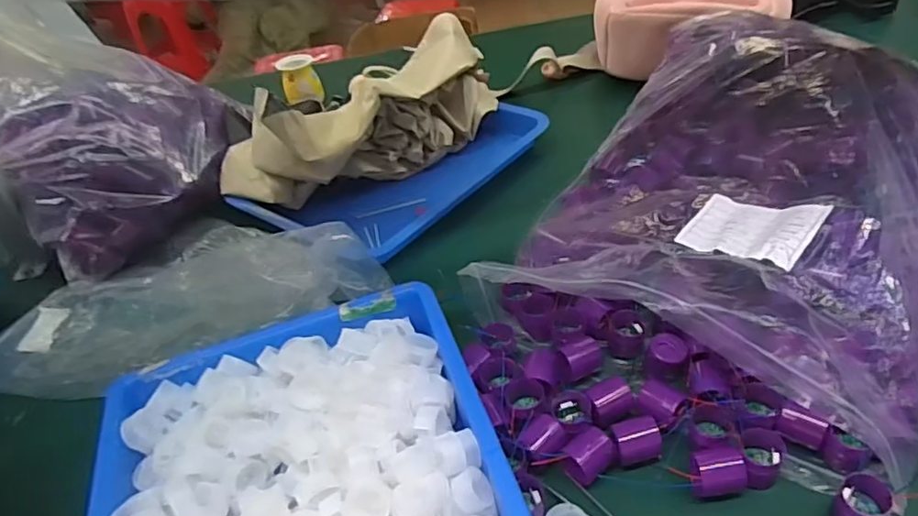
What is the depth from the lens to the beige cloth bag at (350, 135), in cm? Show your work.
Opposite edges: (221, 181), (485, 72)
Physical span parallel to the image plane: about 34.7 cm
Span in the image = sqrt((485 - 221)^2 + (181 - 72)^2) = 286 px
Focal length: about 610 px
Depth = focal length * physical span / span in the image = 610 * 34.7 / 286 = 74.0 cm
